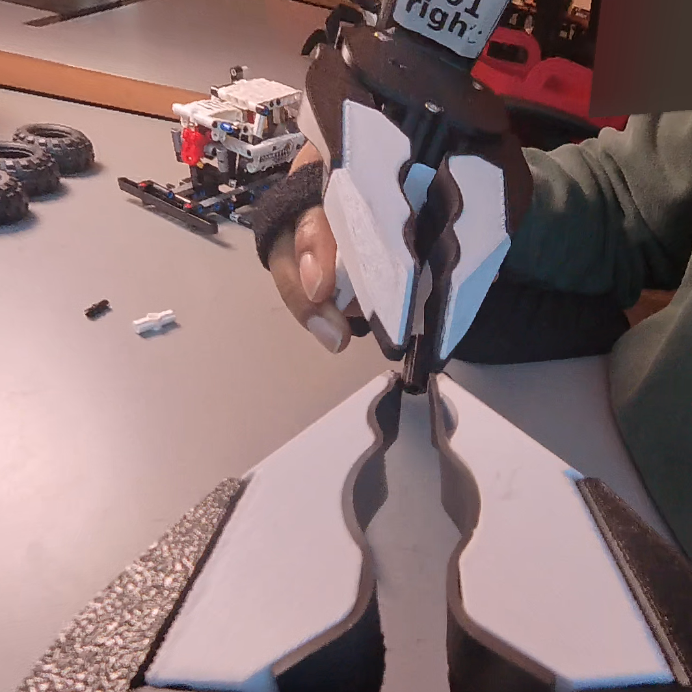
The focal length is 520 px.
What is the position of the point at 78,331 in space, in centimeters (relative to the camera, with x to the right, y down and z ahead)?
(-14.9, -0.4, 33.3)

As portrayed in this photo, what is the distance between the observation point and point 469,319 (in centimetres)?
16.2

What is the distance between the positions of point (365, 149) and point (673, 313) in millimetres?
242

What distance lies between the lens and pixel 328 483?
0.308ft

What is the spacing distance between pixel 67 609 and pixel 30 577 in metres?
0.021

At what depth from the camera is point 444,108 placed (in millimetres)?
216

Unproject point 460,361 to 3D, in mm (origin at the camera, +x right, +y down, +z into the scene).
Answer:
(79, 13, 353)

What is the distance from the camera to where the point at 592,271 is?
1.290 ft

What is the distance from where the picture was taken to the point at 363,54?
0.222 metres

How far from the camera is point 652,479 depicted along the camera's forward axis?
260 mm

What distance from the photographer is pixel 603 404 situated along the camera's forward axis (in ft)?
1.075

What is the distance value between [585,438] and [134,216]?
383mm

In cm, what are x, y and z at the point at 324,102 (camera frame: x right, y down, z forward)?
(-0.5, -8.0, 19.9)

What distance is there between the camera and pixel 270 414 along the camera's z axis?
0.290m

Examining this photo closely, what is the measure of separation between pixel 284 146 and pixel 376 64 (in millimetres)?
285

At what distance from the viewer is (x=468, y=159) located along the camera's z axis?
0.680 ft
